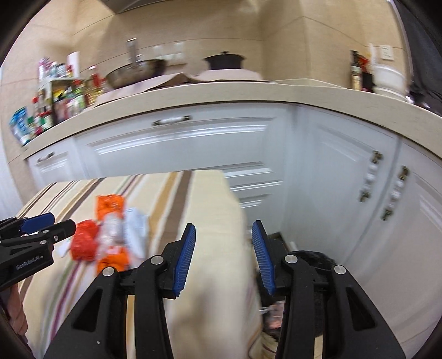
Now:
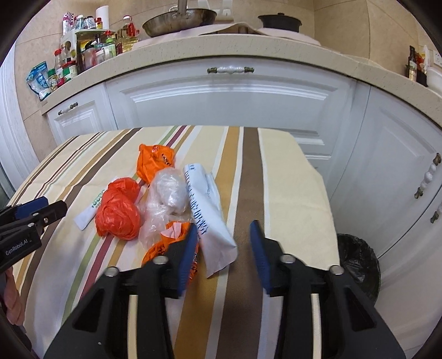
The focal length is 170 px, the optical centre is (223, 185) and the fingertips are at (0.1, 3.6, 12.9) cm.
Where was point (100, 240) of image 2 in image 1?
[74, 263]
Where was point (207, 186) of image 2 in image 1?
[139, 223]
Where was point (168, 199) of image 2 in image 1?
[111, 232]
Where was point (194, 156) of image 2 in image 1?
[138, 201]
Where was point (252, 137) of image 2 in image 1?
[185, 180]
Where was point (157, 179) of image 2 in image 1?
[105, 219]
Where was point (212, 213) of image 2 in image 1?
[138, 242]
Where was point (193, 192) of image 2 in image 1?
[127, 227]
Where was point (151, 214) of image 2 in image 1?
[102, 242]
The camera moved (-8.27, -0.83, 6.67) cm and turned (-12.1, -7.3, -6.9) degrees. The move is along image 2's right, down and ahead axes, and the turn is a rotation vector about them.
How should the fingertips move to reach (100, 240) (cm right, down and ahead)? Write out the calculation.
In image 1: (74, 263)
Lens distortion: too large to triangulate
Depth ≈ 14.9 cm
Right of the camera ≈ -13.9 cm
Down from the camera ≈ 6.2 cm
From the fingertips = (right, down, depth) - fingertips = (-13.9, 6.2, 14.9) - (0.1, 3.6, 12.9) = (-14.0, 2.6, 2.0) cm
Between the fingers? no
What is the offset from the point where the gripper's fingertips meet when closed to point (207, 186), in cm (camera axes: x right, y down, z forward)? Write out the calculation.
In image 1: (139, 223)
Lens distortion: too large to triangulate
Depth ≈ 18.3 cm
Right of the camera = (x - centre x) * depth / focal length = (207 - 223) * 18.3 / 170 = -1.7 cm
Down from the camera = (y - centre y) * depth / focal length = (186 - 185) * 18.3 / 170 = 0.1 cm
From the fingertips = (right, down, depth) - fingertips = (-1.7, 0.1, 18.3) - (0.1, 3.6, 12.9) = (-1.8, -3.5, 5.4) cm
Between the fingers? no
